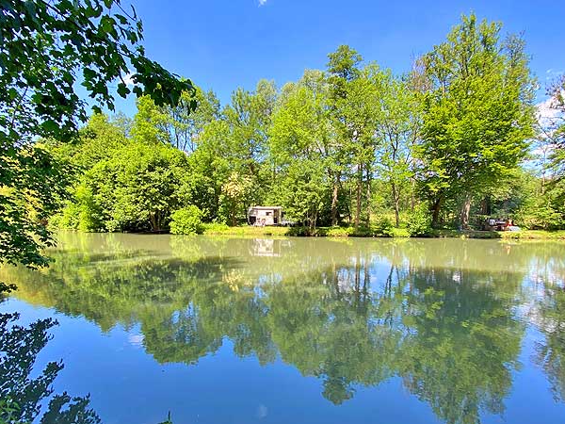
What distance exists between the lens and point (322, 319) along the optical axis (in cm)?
555

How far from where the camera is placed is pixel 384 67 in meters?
20.9

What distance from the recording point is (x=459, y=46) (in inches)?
821

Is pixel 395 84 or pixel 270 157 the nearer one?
pixel 395 84

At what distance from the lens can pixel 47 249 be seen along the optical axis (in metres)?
13.4

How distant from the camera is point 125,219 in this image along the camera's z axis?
21598 mm

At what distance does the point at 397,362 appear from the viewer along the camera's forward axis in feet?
13.4

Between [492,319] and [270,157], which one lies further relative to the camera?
[270,157]

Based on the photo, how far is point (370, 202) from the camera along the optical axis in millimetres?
22425

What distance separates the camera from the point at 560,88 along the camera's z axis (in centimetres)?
2237

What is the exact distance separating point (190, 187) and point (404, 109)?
49.2ft

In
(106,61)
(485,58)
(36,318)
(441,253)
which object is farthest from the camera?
(485,58)

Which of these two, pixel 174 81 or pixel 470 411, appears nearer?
pixel 174 81

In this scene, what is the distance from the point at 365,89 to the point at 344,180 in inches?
255

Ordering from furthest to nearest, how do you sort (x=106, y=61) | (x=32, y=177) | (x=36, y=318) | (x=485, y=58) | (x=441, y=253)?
1. (x=485, y=58)
2. (x=441, y=253)
3. (x=36, y=318)
4. (x=32, y=177)
5. (x=106, y=61)

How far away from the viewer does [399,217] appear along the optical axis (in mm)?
23685

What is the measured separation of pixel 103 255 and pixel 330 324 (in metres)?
10.0

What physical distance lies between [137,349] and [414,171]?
21150 millimetres

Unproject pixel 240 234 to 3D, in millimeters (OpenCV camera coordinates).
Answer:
(-2836, 1492, 21737)

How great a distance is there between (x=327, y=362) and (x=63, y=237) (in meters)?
19.7

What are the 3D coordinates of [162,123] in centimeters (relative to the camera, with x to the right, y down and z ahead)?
(-956, -699, 2551)

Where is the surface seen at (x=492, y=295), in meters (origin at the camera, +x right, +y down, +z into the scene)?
(4.48, 1.79, 7.09)

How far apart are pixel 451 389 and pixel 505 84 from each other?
23.8 meters
